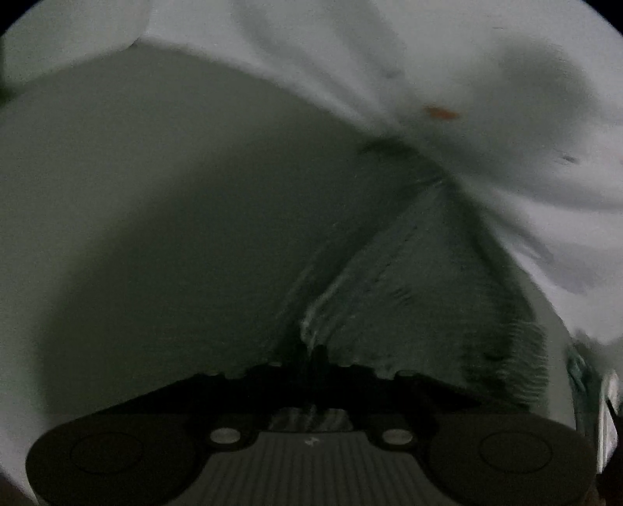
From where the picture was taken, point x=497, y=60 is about 296 mm away.
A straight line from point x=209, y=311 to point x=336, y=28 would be 484 mm long.
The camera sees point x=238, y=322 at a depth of 231 mm.
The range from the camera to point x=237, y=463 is 51 mm.
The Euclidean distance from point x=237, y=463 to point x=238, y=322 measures 186 mm.
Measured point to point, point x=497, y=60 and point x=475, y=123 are 133 mm apart.
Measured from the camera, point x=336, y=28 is 355 mm away.
